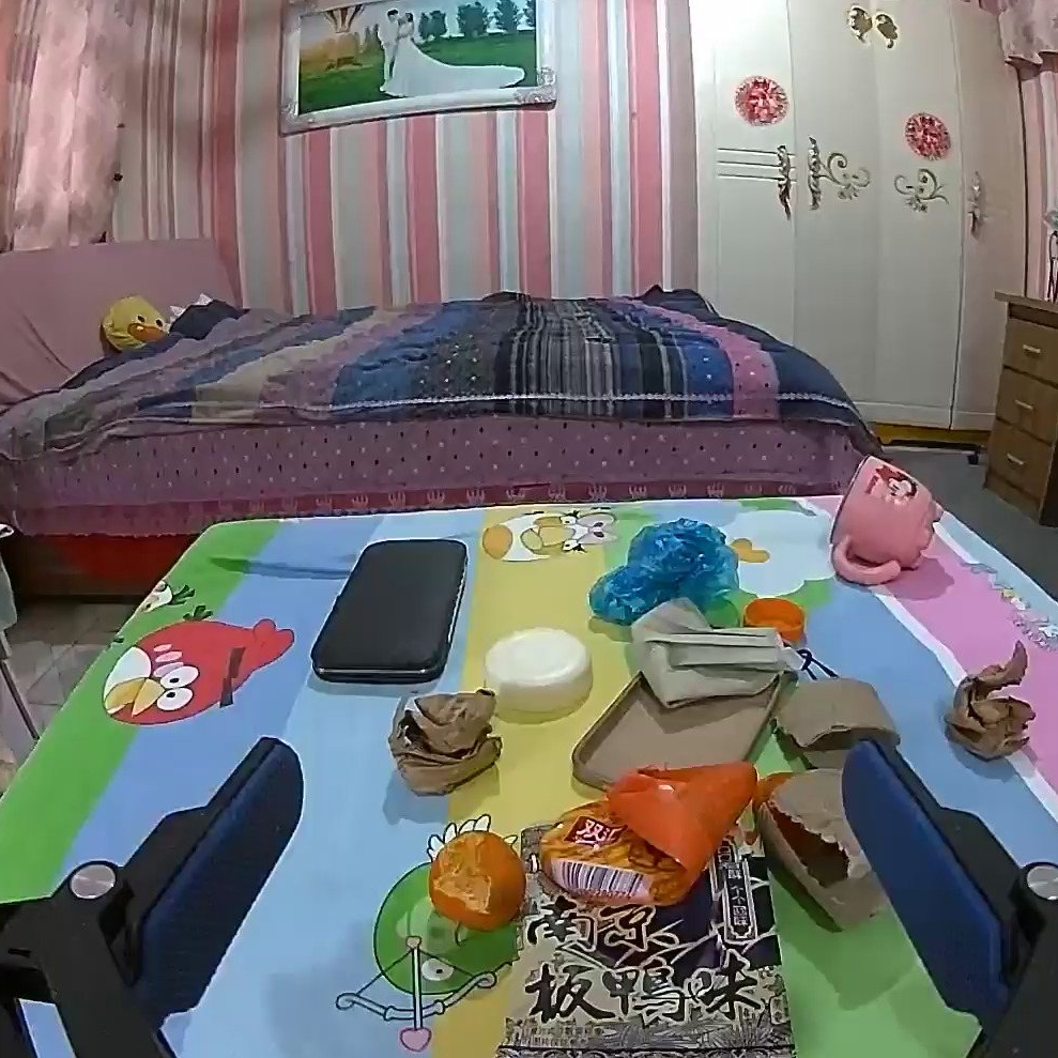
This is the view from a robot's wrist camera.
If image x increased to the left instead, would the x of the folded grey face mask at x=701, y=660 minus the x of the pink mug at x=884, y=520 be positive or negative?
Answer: Positive.
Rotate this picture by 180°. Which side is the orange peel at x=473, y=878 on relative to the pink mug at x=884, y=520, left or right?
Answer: Right.
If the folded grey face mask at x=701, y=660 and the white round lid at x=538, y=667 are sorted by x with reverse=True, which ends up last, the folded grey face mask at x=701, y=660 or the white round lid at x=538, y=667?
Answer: The white round lid.
